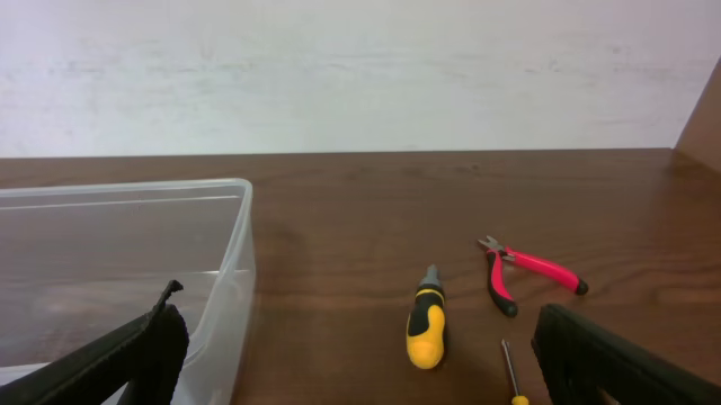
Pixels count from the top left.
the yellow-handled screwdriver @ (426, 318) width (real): 2.6 centimetres
